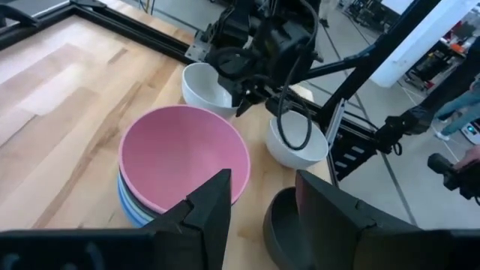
### Determine the axial distance between the fingertips and the pink bowl at x=181, y=143. I need it in metres. Leave out the unit.
0.220

### How far sideways must you move the gripper to be aligned with the white bowl at x=298, y=160? I need it in metres. Leave out the unit. Positive means right.
0.103

### How far in the gripper's pointing direction does the white bowl at x=298, y=160 lie beyond the fingertips? I need it in metres. Leave out the unit.
0.348

